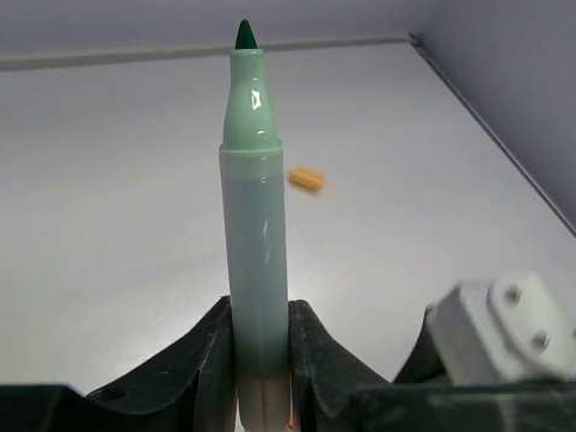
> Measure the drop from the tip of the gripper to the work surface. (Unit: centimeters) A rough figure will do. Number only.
30
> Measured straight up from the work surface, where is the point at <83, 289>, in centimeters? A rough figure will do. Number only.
0
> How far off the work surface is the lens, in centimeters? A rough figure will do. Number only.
44
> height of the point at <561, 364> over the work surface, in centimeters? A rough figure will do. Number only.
32
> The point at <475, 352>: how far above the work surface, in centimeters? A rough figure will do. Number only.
30
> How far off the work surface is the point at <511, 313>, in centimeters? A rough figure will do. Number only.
31
